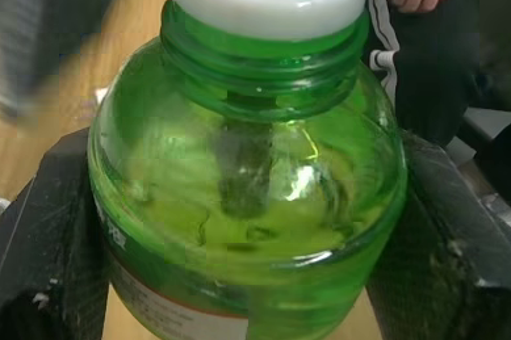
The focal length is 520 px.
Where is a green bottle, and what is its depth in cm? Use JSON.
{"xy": [247, 171], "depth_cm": 6.2}
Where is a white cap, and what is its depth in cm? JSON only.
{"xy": [318, 7], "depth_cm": 5.4}
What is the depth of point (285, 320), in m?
0.067
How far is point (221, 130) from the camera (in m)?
0.062
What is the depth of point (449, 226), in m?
0.063
